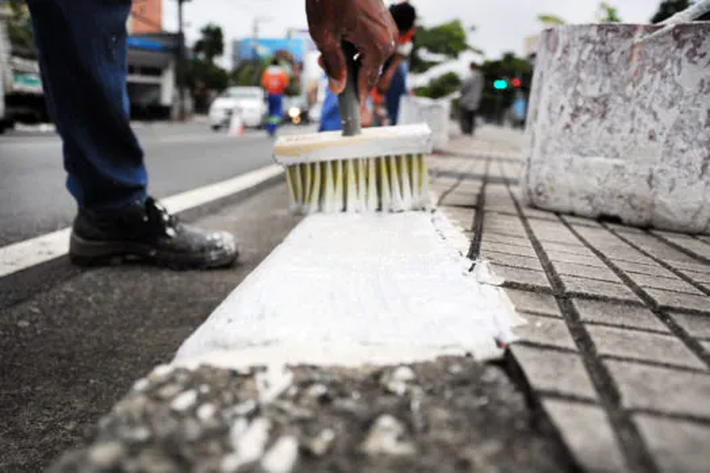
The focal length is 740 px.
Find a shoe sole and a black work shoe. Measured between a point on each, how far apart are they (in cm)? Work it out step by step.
Shoe sole: at (142, 254), depth ~ 121.1 cm
Black work shoe: at (148, 239), depth ~ 120.6 cm
Offset across the image ~ 2.6 cm
Depth offset = 121.1 - 120.6 = 0.5 cm
Straight-line distance = sqrt(offset across the image**2 + depth offset**2) = sqrt(2.6**2 + 0.5**2) = 2.6 cm
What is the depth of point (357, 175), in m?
1.229
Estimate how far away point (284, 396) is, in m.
0.628
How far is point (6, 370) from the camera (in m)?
0.848
